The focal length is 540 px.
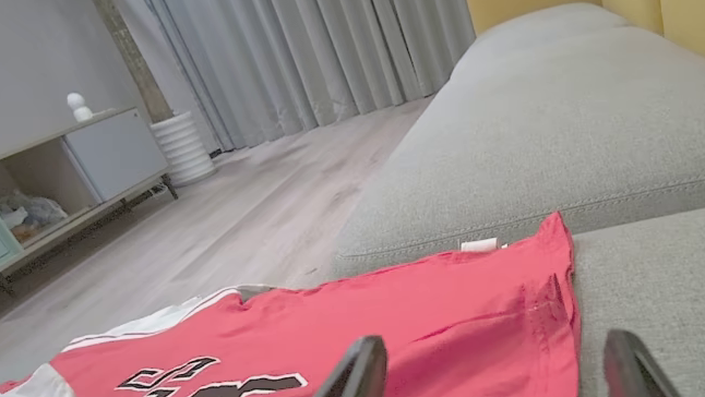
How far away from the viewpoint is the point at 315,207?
6.905 feet

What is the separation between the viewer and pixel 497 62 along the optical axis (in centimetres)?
130.8

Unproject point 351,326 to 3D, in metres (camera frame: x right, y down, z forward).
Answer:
(-0.002, 0.076, 0.326)

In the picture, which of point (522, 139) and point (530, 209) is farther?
point (522, 139)

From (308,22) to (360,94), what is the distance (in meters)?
0.509

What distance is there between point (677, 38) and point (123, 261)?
2.088 meters

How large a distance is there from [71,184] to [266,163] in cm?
93.0

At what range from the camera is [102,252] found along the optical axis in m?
2.596

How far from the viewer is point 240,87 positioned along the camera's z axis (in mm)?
4031

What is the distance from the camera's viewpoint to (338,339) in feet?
1.025

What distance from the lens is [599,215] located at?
48.3 centimetres

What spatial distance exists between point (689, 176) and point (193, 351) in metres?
0.436

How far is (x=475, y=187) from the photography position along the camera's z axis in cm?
57.6

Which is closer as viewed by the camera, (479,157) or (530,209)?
(530,209)

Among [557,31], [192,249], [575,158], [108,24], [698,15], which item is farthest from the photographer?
[108,24]

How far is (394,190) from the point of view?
2.158ft

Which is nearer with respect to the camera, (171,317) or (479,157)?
(171,317)

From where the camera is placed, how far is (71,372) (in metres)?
0.424

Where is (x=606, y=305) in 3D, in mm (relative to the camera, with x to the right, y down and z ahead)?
(122, 50, 241)

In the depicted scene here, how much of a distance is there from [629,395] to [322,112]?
3910 millimetres

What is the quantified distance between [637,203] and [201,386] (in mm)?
393

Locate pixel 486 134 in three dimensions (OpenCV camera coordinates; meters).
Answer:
(0.170, -0.084, 0.701)

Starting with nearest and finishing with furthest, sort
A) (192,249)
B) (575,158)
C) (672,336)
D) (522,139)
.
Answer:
(672,336)
(575,158)
(522,139)
(192,249)
